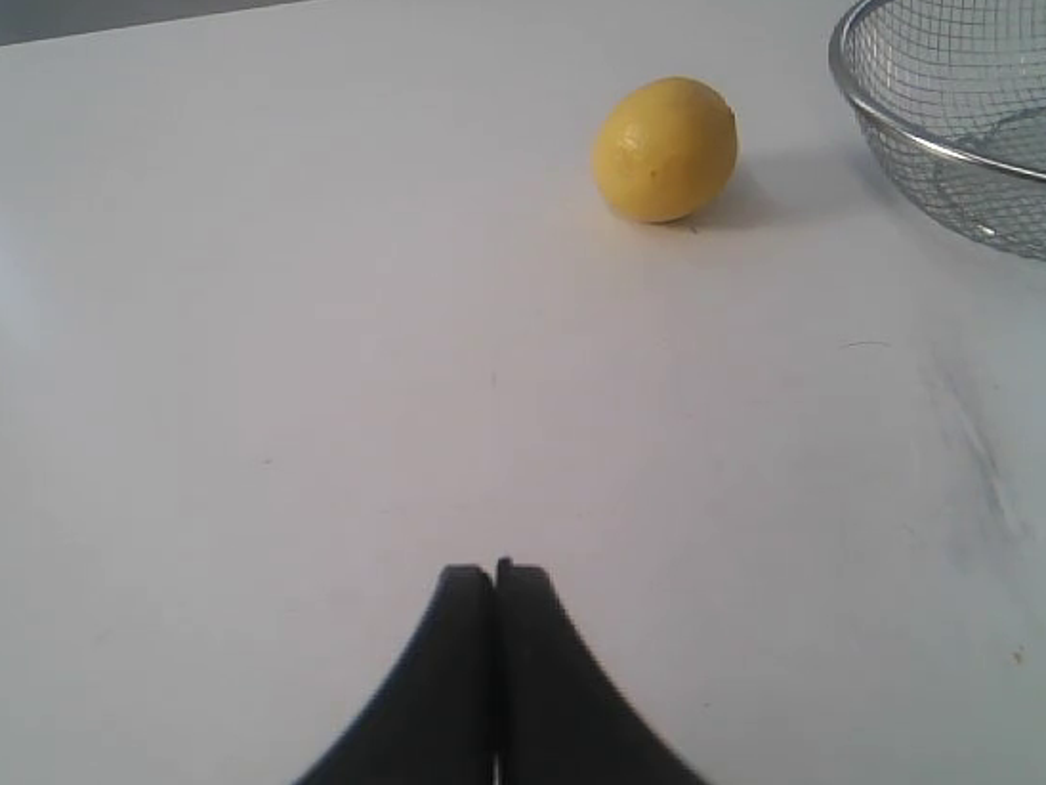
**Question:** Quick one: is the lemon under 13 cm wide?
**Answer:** Yes.

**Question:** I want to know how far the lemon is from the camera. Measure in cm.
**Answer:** 37.3 cm.

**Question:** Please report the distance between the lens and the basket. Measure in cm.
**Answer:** 36.4 cm.

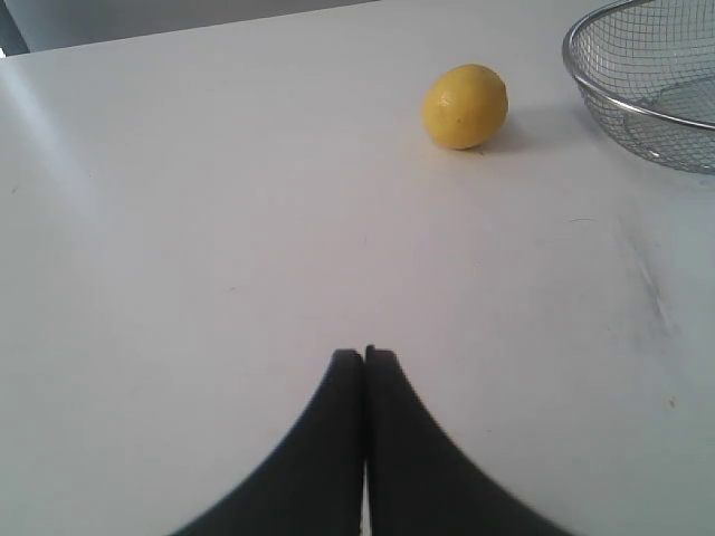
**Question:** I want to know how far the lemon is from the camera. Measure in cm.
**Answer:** 37.3 cm.

